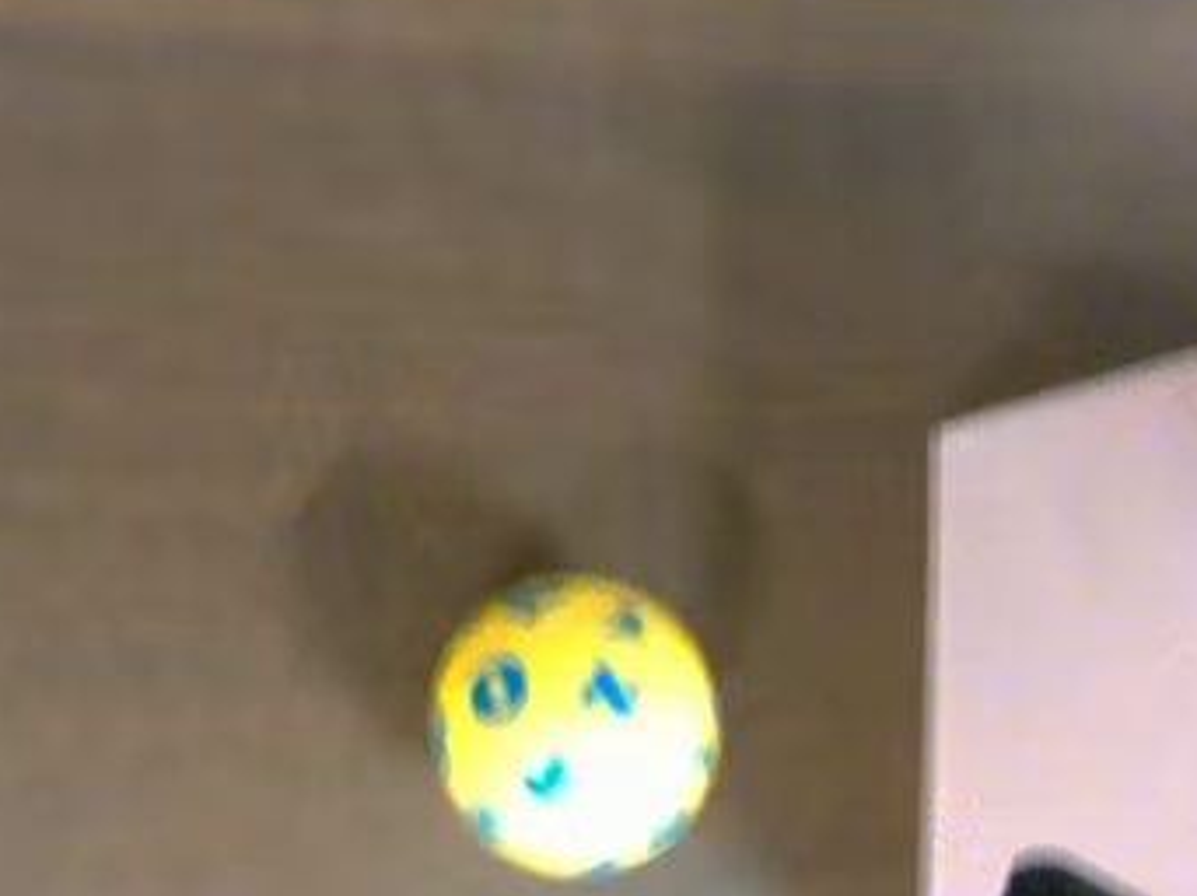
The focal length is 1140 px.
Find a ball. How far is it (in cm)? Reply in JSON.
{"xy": [575, 719], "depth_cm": 23.8}
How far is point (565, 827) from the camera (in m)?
0.243
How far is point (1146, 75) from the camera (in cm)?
36.5
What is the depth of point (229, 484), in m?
0.294
